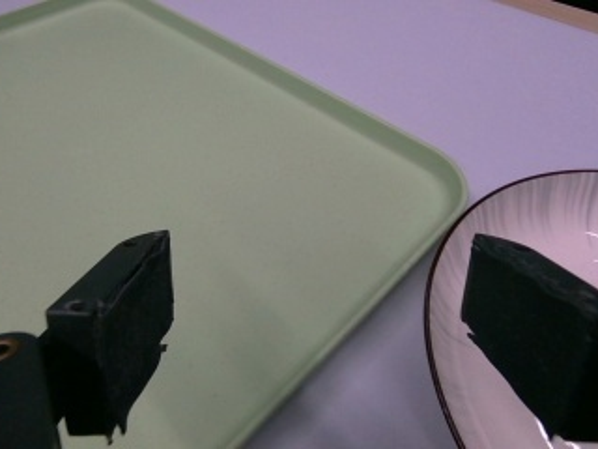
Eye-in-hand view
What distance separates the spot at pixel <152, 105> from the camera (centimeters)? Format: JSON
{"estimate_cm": 26.1}
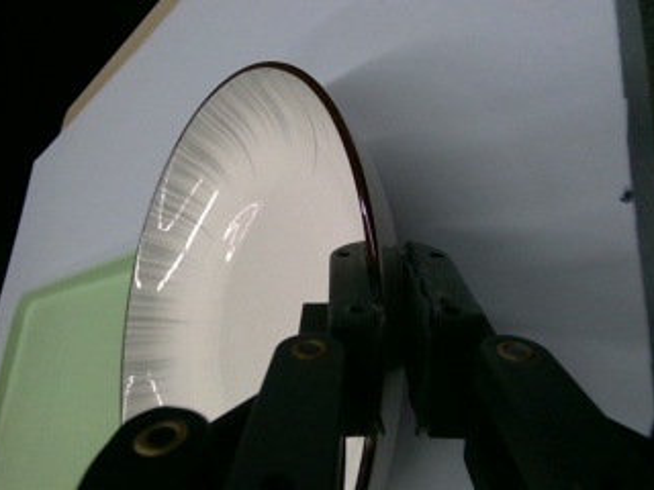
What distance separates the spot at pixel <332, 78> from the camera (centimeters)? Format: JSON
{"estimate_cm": 19.6}
